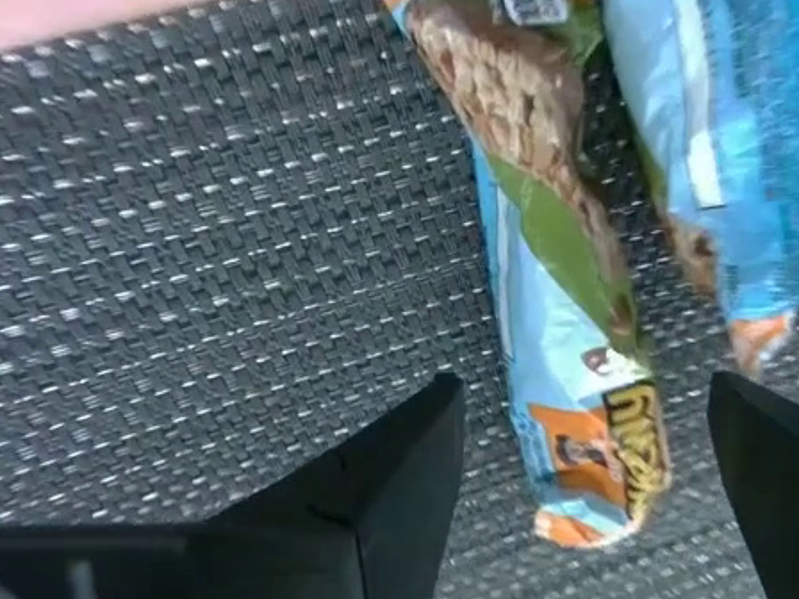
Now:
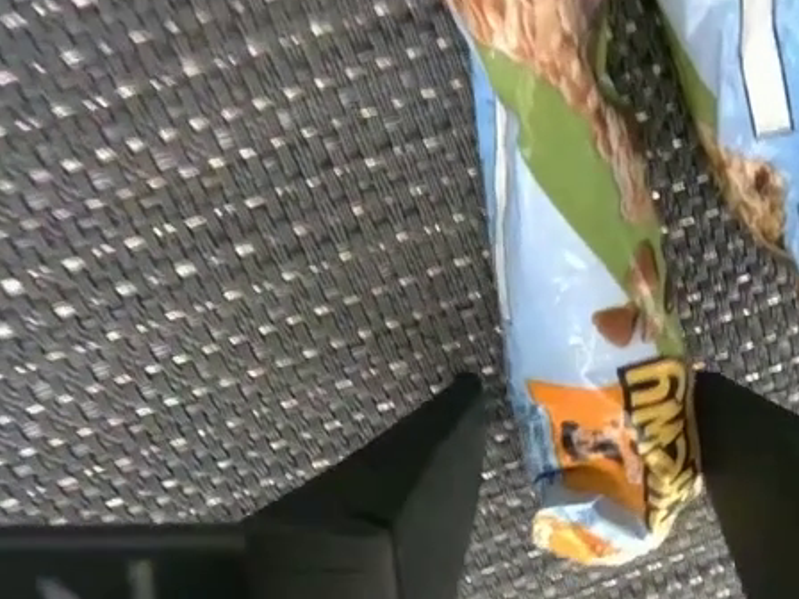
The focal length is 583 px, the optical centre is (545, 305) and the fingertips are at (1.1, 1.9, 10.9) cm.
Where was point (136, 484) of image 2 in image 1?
[170, 481]
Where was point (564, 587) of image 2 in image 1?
[536, 567]
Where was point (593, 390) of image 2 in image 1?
[583, 412]
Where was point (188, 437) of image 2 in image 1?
[216, 441]
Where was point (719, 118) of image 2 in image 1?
[668, 192]
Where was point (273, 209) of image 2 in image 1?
[298, 251]
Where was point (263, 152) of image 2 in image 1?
[290, 203]
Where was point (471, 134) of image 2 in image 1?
[467, 194]
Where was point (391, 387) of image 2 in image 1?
[392, 400]
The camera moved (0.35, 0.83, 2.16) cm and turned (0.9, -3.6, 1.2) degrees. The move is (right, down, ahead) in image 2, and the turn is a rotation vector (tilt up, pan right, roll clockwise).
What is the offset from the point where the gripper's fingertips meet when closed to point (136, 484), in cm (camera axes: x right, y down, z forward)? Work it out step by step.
Same point in image 1: (170, 481)
Lens distortion: small
Corrected for the turn = (170, 481) rotated by (-0.9, 3.6, -1.2) degrees = (222, 492)
Parallax in x = 222 - 136 = 86 px
Pixels from centre = 222 - 545 = -323 px
Depth = (focal length * move right - pixels from centre * move ahead) / parallax = (583 * 0.35 - (-323) * 2.16) / 86 = (204.05 - (-697.68)) / 86 = 901.73 / 86 = 10.5 cm
Right of the camera: about -7.5 cm
Down from the camera: about 3.3 cm
From the fingertips = (right, down, depth) - fingertips = (-7.5, 3.3, 10.5) - (1.1, 1.9, 10.9) = (-8.6, 1.4, -0.4) cm
Would the fingertips close on that exact spot? no
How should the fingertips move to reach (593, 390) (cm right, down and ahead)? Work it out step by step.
Same point in image 1: (583, 412)
Lens distortion: small
Corrected for the turn = (583, 412) rotated by (-0.9, 3.6, -1.2) degrees = (623, 421)
Parallax in y = 421 - 390 = 31 px
Pixels from centre = 421 - 305 = 116 px
Depth = (focal length * move down - pixels from centre * move ahead) / parallax = (583 * 0.83 - 116 * 2.16) / 31 = (483.89 - 250.56) / 31 = 233.33 / 31 = 7.5 cm
Right of the camera = (x - centre x) * depth / focal length = (593 - 545) * 7.5 / 583 = 0.6 cm
Down from the camera = (y - centre y) * depth / focal length = (390 - 305) * 7.5 / 583 = 1.1 cm
From the fingertips = (right, down, depth) - fingertips = (0.6, 1.1, 7.5) - (1.1, 1.9, 10.9) = (-0.5, -0.8, -3.4) cm
Would the fingertips close on that exact spot? no
